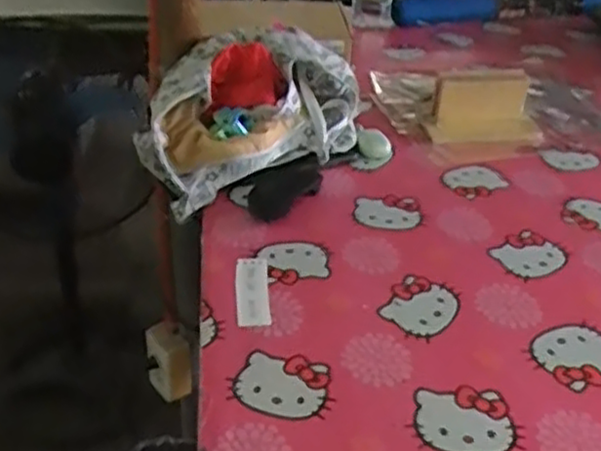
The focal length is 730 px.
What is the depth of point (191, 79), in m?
0.892
